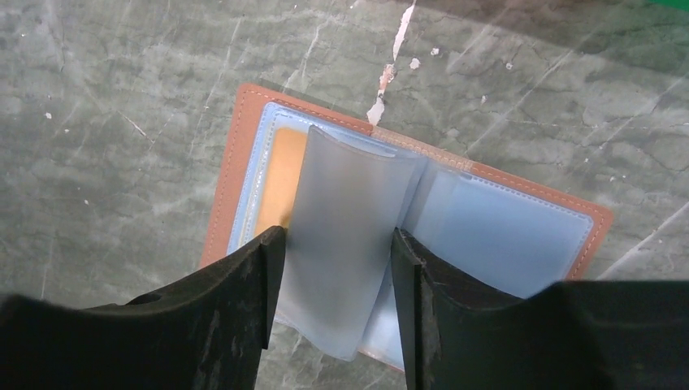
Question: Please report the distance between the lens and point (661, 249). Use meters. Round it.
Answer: about 0.14 meters

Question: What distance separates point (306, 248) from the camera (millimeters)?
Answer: about 155 millimeters

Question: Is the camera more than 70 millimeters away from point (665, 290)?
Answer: no

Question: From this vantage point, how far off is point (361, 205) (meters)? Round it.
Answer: about 0.14 meters

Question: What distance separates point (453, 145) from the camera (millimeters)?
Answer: about 145 millimeters

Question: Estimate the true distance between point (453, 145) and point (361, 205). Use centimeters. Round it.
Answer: about 5 centimeters

